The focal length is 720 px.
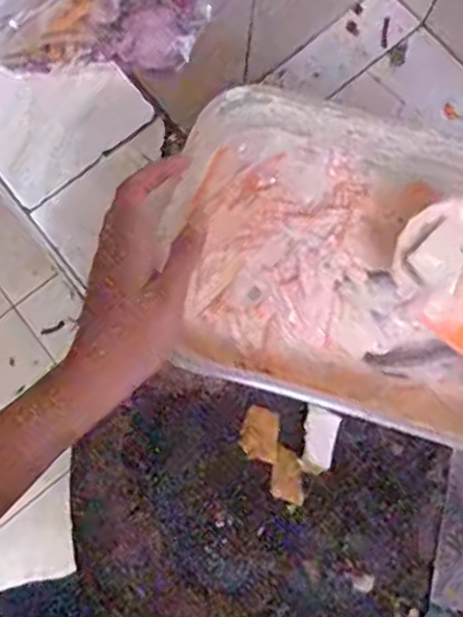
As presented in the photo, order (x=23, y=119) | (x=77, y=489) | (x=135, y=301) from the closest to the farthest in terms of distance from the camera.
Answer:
(x=135, y=301) < (x=77, y=489) < (x=23, y=119)

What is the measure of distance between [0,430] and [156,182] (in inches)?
6.34

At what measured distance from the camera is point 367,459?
1.498ft

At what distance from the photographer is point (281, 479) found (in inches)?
17.28

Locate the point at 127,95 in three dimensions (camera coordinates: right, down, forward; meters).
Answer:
(-0.081, -0.168, 0.546)

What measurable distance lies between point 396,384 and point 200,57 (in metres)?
0.394

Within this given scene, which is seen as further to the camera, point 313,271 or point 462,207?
point 313,271

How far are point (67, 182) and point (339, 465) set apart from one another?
28.7 centimetres

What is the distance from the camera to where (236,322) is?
17.29 inches

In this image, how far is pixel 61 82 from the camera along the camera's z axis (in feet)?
1.821

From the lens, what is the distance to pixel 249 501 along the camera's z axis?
453 mm

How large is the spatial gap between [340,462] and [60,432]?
17.8 centimetres

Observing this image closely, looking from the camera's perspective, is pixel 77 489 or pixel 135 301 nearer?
pixel 135 301

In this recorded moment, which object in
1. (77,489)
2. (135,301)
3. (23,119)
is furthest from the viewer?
(23,119)

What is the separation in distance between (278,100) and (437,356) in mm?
192

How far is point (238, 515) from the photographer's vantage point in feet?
1.485

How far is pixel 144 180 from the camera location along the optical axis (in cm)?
40.8

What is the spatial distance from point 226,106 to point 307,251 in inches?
4.07

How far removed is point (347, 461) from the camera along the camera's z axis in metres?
0.456

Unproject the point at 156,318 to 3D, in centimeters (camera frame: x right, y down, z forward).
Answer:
(-4.0, 0.5, 38.1)

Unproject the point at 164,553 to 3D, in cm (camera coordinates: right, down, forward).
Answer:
(-4.1, 14.7, 44.5)

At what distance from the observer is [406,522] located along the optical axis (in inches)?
17.78
